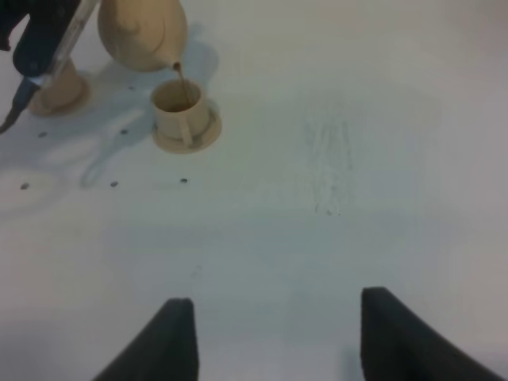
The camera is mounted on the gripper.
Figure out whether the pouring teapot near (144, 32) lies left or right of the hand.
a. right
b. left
b
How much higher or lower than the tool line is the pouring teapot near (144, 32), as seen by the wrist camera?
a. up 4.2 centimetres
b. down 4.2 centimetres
a
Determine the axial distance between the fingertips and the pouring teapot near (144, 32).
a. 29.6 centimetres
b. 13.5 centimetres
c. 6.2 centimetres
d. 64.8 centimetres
a
